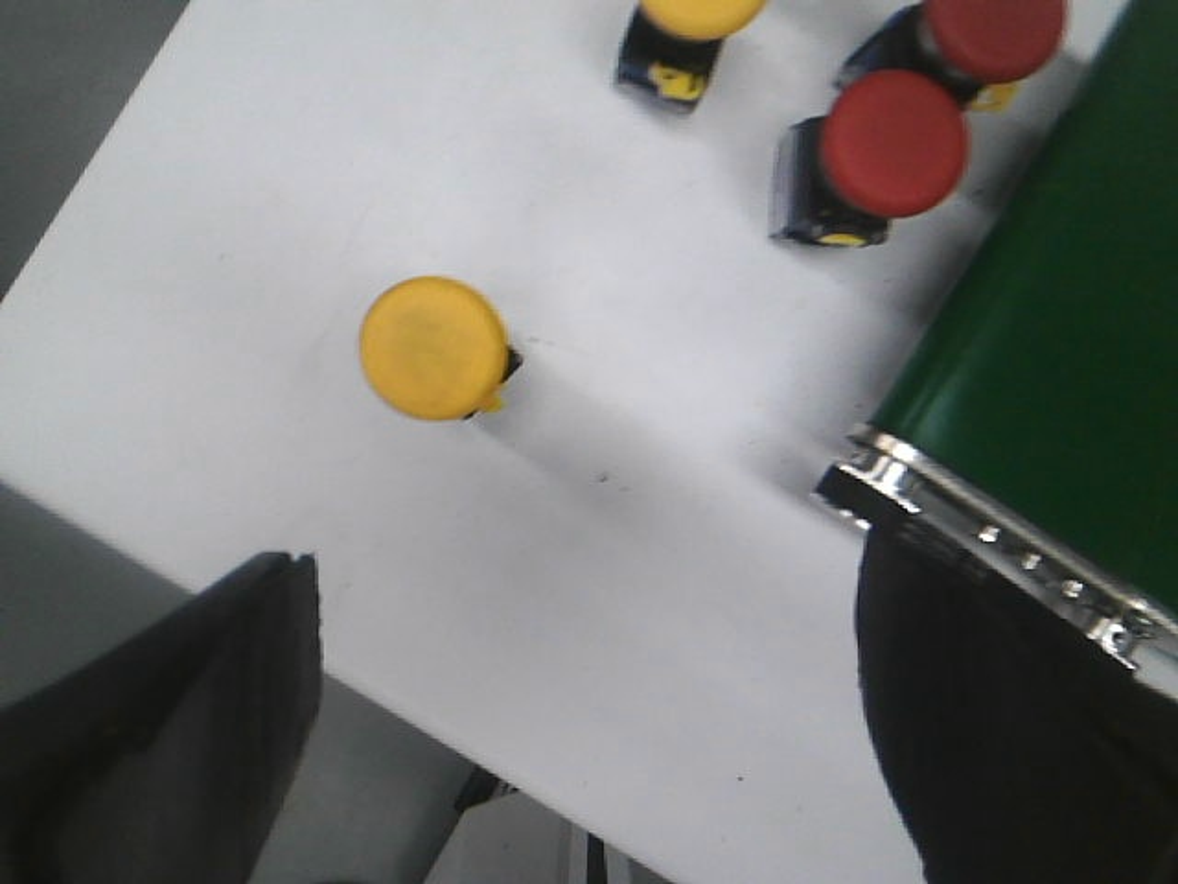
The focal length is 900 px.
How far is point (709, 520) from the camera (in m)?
0.313
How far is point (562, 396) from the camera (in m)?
0.310
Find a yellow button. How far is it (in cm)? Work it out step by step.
Pixel: (431, 336)
Edges: (361, 348), (507, 348)
Size in pixels = 507 - 361 = 146 px
Actual size ≈ 3.7 cm
Depth = focal length × actual size / size in pixels = 900 × 3.7 / 146 = 22.8 cm
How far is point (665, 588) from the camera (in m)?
0.313
